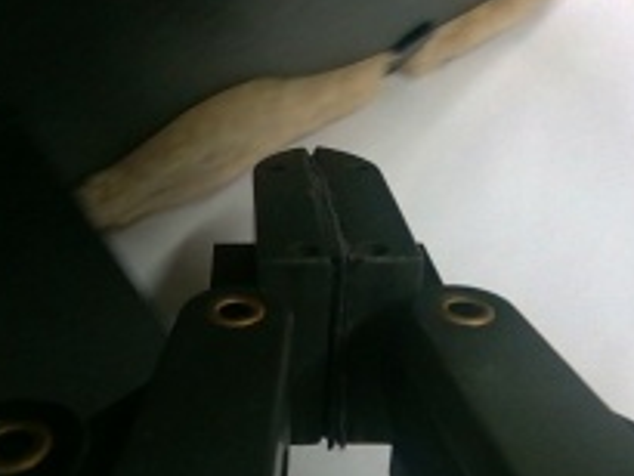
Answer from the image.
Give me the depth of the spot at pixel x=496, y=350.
72 mm
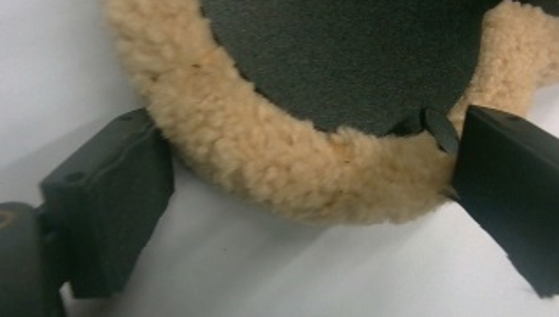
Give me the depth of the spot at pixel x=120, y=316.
91 mm
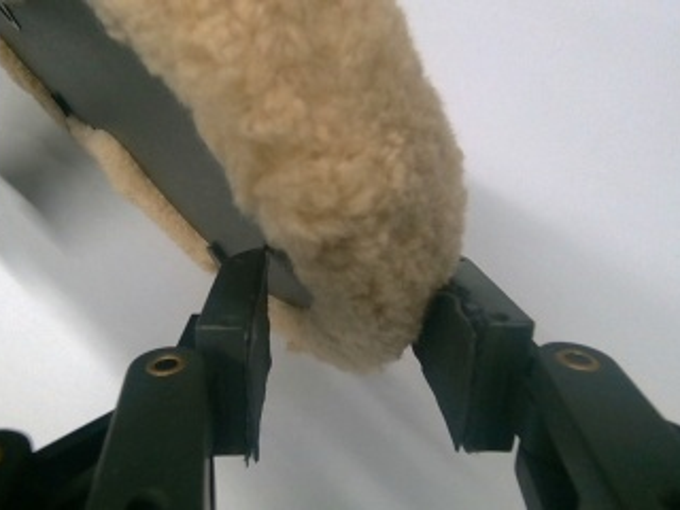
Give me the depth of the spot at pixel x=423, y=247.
84 mm
